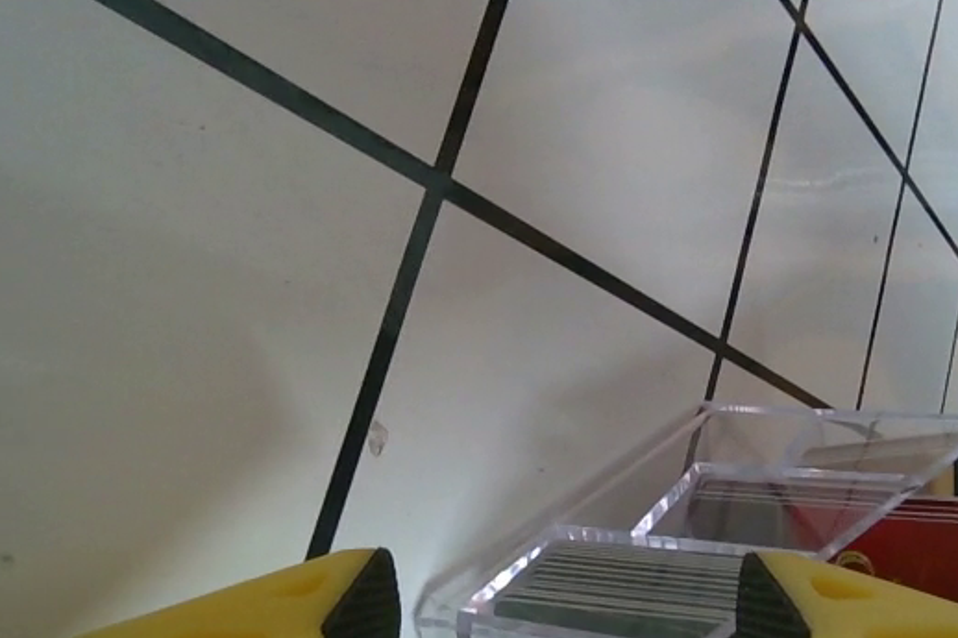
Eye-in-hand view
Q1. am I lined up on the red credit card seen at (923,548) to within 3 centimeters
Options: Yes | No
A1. No

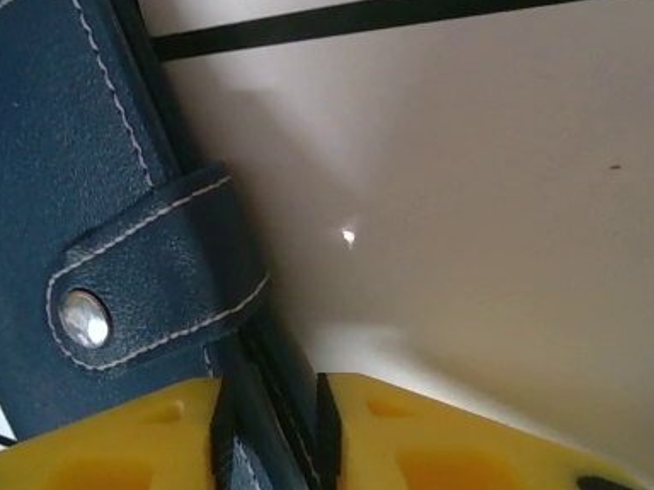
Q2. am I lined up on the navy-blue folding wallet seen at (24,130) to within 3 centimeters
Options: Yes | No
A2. No

